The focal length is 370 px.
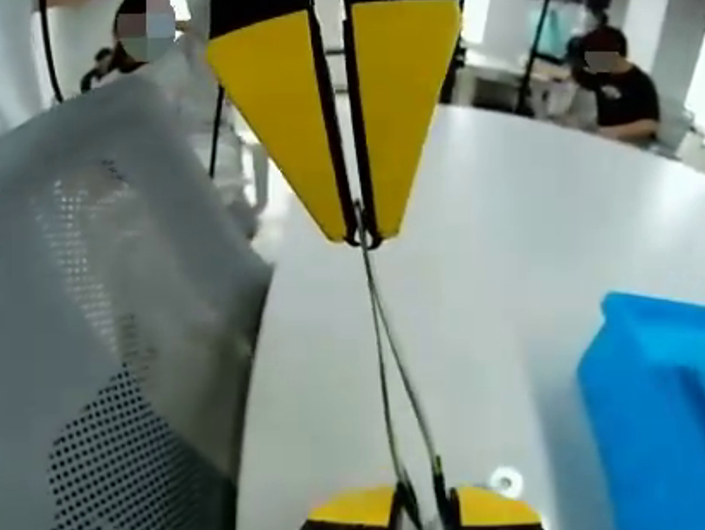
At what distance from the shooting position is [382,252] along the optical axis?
261 mm

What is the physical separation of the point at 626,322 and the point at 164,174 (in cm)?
24.2

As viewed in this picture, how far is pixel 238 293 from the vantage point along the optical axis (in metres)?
0.22

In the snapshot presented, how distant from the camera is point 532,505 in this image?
0.12 meters

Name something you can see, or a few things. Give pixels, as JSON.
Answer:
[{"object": "tweezers", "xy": [387, 386]}]

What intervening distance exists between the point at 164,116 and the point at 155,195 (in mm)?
47

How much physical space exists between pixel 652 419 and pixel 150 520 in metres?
0.21

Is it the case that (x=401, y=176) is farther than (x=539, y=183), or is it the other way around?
(x=539, y=183)

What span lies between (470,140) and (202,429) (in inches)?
19.26

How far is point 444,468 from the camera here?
0.445ft

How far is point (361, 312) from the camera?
21.3cm

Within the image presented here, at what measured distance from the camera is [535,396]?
0.16 m

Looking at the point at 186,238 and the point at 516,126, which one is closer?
the point at 186,238

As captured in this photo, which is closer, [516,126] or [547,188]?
[547,188]

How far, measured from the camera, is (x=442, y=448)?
0.472 ft

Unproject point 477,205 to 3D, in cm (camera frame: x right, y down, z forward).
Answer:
(11.4, -5.7, 32.4)

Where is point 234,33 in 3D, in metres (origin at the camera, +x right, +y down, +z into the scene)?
(-0.026, -0.046, 0.059)

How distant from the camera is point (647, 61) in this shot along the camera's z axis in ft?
7.40
